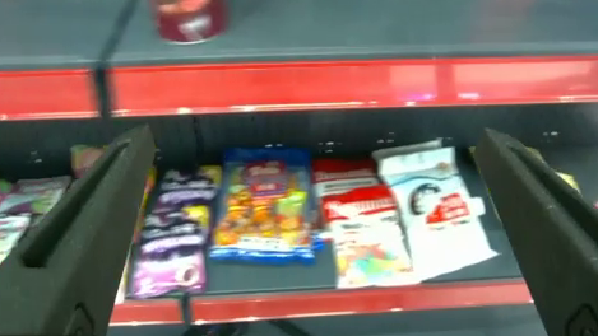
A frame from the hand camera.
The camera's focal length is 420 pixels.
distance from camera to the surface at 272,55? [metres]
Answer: Around 0.337 m.
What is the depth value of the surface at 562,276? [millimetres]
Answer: 92 mm, roughly.
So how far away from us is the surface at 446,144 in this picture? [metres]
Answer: Somewhere near 0.840 m.
